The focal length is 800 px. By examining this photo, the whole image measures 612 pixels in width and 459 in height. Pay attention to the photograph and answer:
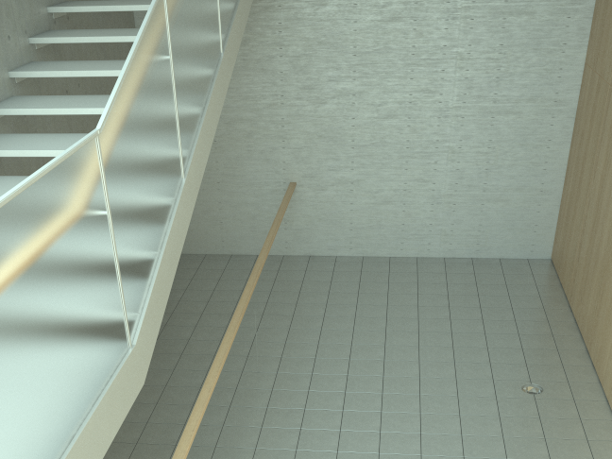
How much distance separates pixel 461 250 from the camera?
1009cm

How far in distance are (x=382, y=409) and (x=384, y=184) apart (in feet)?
12.4

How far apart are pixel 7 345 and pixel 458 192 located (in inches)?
303

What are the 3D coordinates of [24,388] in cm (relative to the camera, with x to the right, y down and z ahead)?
(-101, 54, 285)

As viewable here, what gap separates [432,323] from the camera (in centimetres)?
833

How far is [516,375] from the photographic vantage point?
7.23 meters

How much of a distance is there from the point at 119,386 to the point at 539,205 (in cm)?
705

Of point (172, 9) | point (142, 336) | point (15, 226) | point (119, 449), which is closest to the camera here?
point (15, 226)

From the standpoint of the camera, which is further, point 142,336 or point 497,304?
point 497,304

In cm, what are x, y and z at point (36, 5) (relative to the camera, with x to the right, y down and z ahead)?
(-210, -164, 714)

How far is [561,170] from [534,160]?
0.33m

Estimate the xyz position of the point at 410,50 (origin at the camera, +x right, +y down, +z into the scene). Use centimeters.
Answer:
(108, -174, 953)

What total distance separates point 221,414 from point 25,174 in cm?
238

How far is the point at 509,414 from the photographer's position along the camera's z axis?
658 centimetres

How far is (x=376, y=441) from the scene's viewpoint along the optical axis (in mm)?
6207

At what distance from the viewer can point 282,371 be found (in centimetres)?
738

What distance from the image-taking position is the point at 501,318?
8.41 metres

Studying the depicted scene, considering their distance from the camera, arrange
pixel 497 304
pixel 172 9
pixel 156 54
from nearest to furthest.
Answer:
pixel 156 54 < pixel 172 9 < pixel 497 304

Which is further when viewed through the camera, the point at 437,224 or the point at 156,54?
the point at 437,224

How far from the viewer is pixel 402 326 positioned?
8281mm

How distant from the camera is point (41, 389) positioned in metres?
2.99

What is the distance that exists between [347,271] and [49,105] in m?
4.44

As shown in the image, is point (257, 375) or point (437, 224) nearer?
point (257, 375)
